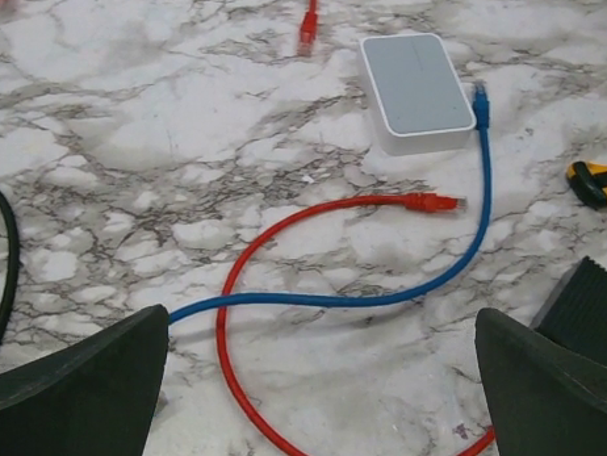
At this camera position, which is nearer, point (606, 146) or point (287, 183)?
point (287, 183)

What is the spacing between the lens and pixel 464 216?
0.362 meters

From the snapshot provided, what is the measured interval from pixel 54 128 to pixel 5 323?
15.0cm

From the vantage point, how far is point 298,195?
36.7 centimetres

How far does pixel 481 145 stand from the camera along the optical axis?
0.391 metres

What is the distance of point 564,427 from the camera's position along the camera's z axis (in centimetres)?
8.5

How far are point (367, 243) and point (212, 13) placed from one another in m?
0.254

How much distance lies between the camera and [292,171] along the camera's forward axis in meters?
0.377

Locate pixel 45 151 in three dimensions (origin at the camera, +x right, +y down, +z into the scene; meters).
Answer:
(-0.181, -0.053, 0.379)

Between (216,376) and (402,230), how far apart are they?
15.6cm

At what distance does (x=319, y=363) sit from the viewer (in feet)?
1.008

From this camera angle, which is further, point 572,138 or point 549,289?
point 572,138

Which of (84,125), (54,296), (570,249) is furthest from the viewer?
(84,125)

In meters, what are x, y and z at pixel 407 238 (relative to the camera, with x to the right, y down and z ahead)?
(0.072, 0.007, 0.352)

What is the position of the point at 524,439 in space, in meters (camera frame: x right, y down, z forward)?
(0.047, 0.045, 0.104)

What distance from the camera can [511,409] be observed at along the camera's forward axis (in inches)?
4.43

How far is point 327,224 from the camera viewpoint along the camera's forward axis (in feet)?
1.166

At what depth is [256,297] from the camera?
30.9 centimetres

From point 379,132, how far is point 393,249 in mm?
97

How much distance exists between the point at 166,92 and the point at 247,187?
109mm

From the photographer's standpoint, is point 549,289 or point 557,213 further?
point 557,213

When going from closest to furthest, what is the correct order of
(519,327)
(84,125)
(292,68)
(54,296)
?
(519,327) → (54,296) → (84,125) → (292,68)

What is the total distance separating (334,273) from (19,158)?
0.235 metres
